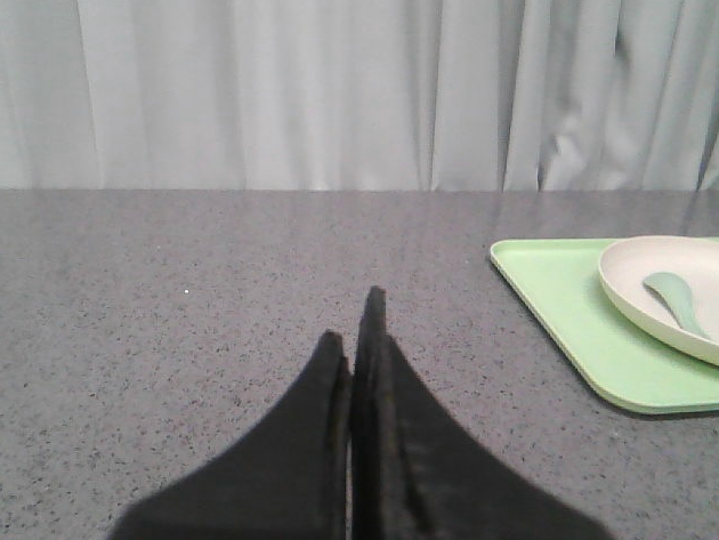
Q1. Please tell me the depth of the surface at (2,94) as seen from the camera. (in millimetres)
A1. About 678 millimetres.

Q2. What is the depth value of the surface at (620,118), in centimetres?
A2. About 79.7 centimetres.

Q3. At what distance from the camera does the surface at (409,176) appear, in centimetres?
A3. About 79.4 centimetres.

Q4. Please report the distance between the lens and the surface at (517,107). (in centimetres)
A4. About 76.5 centimetres.

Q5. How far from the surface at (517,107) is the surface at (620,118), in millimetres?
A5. About 159 millimetres.

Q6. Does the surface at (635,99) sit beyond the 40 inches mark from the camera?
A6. No.

